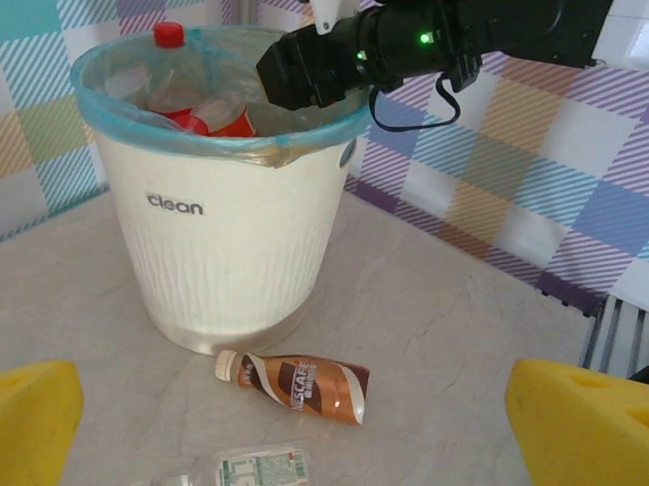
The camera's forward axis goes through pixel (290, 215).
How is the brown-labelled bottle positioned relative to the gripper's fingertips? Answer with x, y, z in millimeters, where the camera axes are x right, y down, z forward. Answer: (36, 136, 345)
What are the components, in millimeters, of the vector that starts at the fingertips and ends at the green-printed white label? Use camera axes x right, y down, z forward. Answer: (-9, 179, 282)
